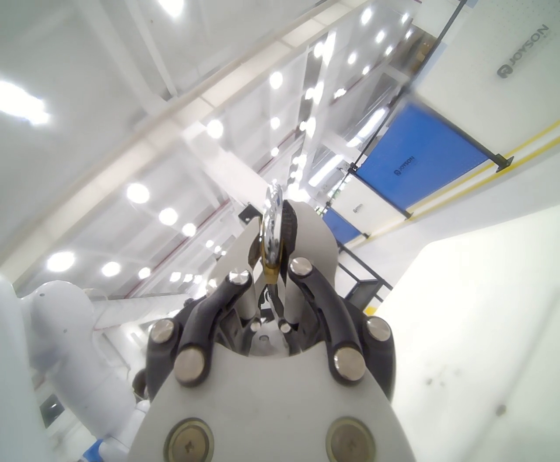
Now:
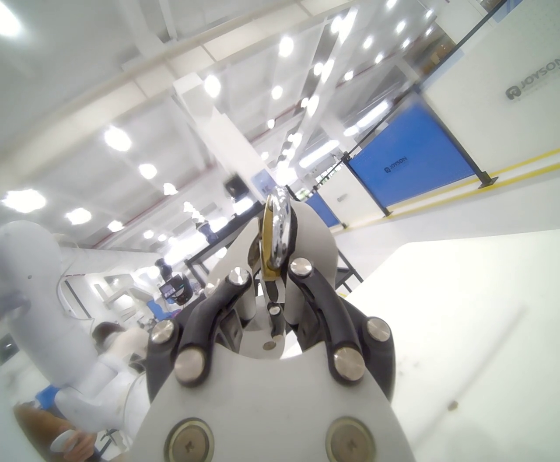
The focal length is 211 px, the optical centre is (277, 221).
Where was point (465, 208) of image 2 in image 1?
[488, 194]
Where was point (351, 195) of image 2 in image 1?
[366, 204]
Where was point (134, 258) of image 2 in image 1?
[165, 302]
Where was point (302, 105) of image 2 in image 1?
[301, 128]
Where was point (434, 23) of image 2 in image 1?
[412, 25]
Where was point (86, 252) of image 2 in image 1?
[120, 303]
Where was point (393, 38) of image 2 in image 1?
[376, 48]
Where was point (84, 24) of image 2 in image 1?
[94, 97]
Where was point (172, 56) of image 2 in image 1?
[176, 111]
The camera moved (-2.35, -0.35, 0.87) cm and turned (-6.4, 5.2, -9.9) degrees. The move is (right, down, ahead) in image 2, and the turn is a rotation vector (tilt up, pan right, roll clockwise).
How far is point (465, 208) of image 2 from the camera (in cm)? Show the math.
In image 1: (488, 194)
Lens distortion: too large to triangulate
Depth: about 178.5 cm
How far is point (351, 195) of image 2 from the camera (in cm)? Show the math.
In image 1: (366, 204)
Lens distortion: small
Without the rotation = (366, 204) rotated by (6.4, -5.2, 9.9) degrees = (349, 195)
Shift in x = 349 - 351 = -2 px, too small to triangulate
Depth: about 343.1 cm
